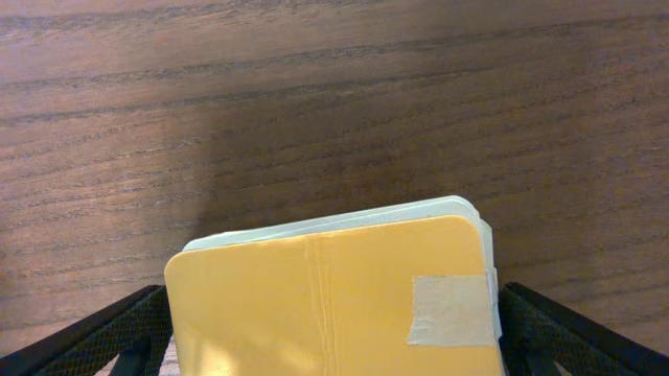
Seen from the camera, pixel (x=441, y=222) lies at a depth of 8.0 centimetres.
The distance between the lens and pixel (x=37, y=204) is 11.4 centimetres.
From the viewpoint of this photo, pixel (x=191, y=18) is 11.0 centimetres away.
